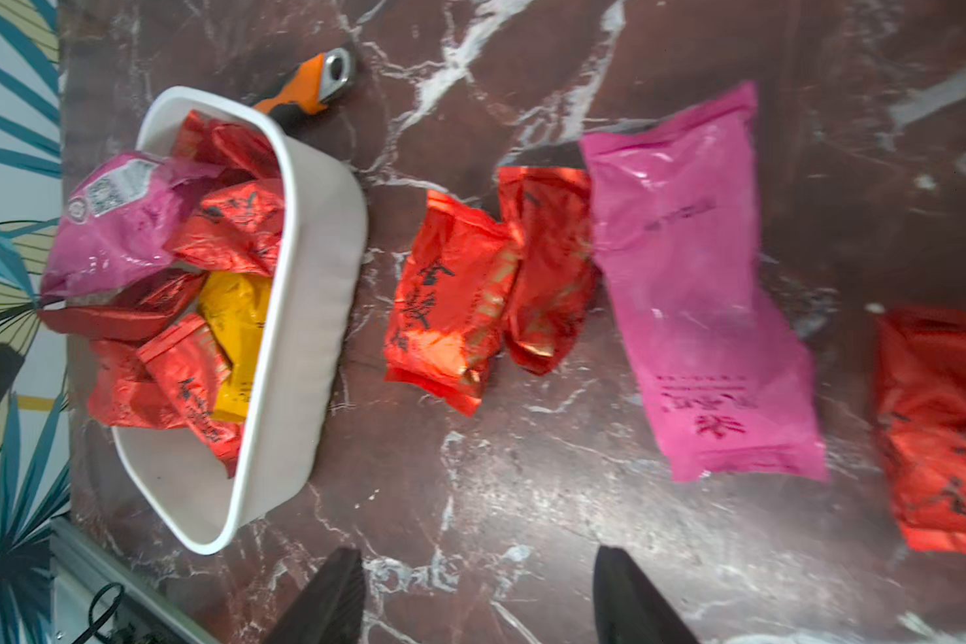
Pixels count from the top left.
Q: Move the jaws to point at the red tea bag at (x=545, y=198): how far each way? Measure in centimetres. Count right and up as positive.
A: [2.8, 4.8]
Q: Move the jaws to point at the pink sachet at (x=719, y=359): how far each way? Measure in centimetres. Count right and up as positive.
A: [7.7, 1.4]
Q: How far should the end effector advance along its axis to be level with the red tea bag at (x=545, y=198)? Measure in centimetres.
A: 12.3
